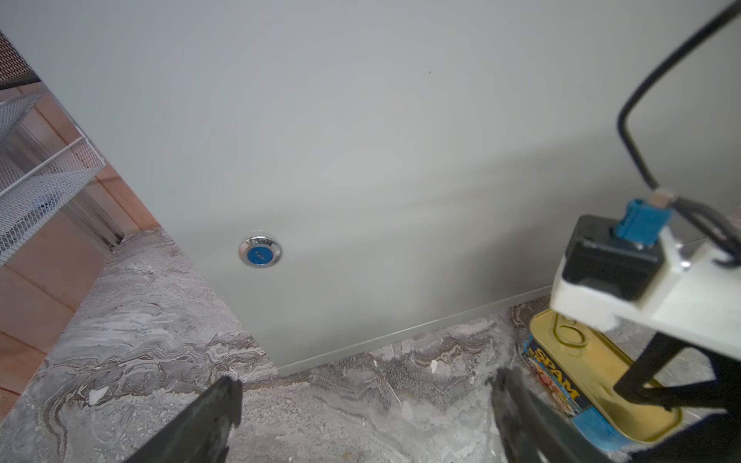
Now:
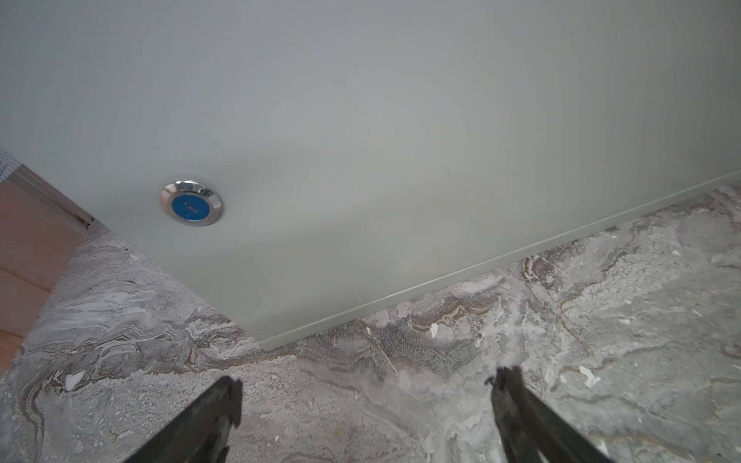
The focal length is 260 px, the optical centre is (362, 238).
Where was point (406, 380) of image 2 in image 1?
[408, 410]
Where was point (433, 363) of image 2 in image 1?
[433, 396]
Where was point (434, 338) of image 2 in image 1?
[434, 373]
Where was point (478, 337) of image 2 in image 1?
[472, 374]
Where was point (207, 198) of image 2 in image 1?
[271, 247]
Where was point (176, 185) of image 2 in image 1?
[252, 240]
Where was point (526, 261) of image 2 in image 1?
[514, 308]
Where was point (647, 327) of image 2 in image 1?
hidden
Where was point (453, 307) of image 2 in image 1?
[451, 346]
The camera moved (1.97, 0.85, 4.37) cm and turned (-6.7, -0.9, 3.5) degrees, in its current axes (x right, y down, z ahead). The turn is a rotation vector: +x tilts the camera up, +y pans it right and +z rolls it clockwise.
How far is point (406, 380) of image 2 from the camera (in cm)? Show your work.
In image 1: (408, 410)
Lens distortion: small, but non-square pixels can throw off triangulation
Depth by eye ≈ 22.2 cm
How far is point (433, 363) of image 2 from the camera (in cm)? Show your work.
In image 1: (433, 396)
Lens distortion: small, but non-square pixels can throw off triangulation
Depth by eye ≈ 22.6 cm
